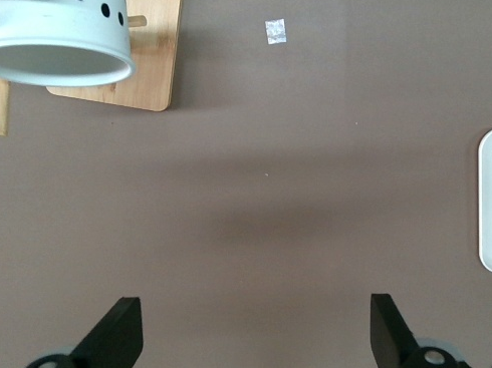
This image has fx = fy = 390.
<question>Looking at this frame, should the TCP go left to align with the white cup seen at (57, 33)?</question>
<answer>yes</answer>
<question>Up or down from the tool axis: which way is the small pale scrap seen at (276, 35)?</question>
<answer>The gripper should go up.</answer>
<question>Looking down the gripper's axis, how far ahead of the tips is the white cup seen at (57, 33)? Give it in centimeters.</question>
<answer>About 7.0 cm.</answer>
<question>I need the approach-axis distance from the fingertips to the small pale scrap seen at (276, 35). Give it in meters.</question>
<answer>It's 0.362 m.</answer>
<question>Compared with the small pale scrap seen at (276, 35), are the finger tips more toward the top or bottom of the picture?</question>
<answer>The finger tips are nearer the bottom of the picture than the small pale scrap seen at (276, 35).</answer>
